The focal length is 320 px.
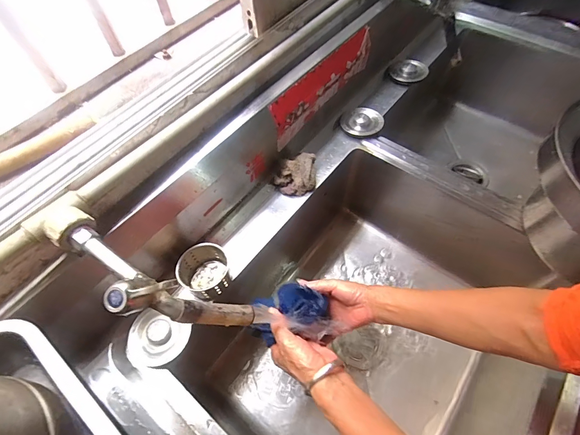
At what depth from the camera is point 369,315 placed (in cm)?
48.2

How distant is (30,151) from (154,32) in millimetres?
341

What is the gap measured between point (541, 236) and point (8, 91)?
0.83 meters

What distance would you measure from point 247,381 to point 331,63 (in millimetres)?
614

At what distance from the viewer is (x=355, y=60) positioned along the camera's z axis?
24.78 inches

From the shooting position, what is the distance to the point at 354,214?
80.2cm

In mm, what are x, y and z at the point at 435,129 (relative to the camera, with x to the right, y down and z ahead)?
(493, -297, 1089)

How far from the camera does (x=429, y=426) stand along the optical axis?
0.58 m

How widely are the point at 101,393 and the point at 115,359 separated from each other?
0.133ft

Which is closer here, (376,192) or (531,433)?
(531,433)

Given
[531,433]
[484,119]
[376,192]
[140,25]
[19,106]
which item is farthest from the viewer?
[484,119]

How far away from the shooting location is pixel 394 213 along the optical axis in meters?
0.74

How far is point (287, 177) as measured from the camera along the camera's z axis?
1.889 feet

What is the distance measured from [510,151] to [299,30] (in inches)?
28.38

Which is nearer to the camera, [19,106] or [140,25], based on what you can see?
[19,106]

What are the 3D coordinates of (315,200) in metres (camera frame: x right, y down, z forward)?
(0.066, -0.043, 0.826)

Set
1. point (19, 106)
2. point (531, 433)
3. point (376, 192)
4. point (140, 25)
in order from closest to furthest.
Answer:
point (531, 433) < point (19, 106) < point (140, 25) < point (376, 192)

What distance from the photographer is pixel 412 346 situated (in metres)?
0.64

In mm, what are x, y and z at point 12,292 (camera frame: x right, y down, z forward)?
(-305, 82, 353)

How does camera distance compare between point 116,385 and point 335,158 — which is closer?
point 116,385

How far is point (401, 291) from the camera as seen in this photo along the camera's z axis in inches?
18.43

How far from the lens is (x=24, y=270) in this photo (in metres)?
0.35

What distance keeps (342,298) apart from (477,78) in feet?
2.70
